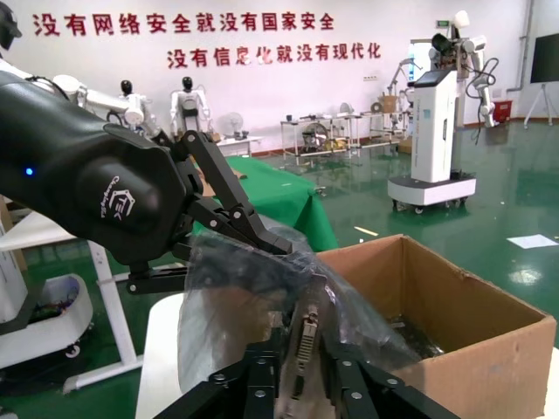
What's the z-distance of pixel (430, 246) from the camera? Reply in plain English.
Its depth is about 2.39 m.
Can you estimate how far pixel (430, 246) is from pixel (331, 139)? Reply in plain English.
roughly 3.55 m
Which is further off, pixel (463, 306) or pixel (331, 139)? Reply in plain English.
Pixel (331, 139) is further.
